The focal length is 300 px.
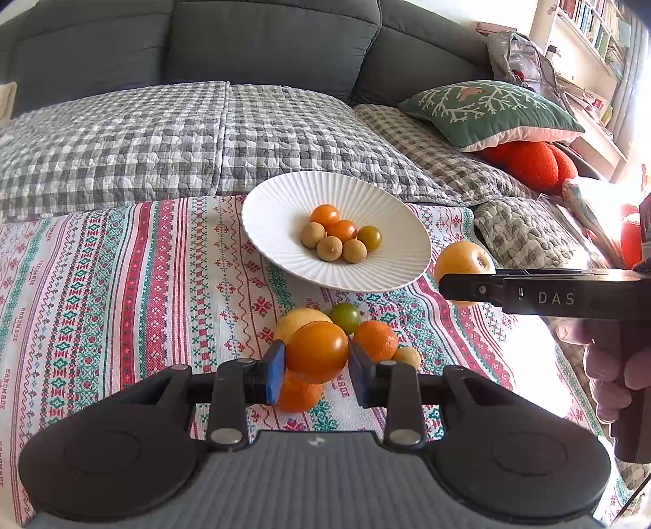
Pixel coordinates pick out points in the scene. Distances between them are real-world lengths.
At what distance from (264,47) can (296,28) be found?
0.342ft

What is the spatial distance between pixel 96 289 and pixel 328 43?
816 mm

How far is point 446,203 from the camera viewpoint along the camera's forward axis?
0.431m

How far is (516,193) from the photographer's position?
51.2cm

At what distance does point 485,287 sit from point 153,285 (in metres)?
0.270

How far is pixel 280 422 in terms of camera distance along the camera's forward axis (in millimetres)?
202

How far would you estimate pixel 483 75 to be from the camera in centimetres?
75.8

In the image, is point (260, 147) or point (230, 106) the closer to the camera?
point (260, 147)

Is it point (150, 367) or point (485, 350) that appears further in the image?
point (485, 350)

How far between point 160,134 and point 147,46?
21.33 inches

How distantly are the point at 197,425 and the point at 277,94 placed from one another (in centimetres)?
72.6

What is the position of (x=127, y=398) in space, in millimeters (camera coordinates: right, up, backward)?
(-54, -35, -70)

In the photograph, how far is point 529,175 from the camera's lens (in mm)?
521

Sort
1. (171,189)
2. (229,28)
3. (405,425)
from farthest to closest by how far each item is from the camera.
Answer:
(229,28), (171,189), (405,425)

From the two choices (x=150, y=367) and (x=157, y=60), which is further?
(x=157, y=60)

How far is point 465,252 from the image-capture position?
19.3cm

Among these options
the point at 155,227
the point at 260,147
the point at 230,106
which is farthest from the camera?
the point at 230,106

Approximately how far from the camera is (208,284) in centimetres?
26.5

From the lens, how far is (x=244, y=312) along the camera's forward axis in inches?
10.33

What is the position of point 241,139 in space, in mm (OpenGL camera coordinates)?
(-106, 197, -391)

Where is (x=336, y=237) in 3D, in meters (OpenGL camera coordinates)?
(0.021, 0.042, -0.315)

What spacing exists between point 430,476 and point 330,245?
0.892 feet

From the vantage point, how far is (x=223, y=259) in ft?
0.946
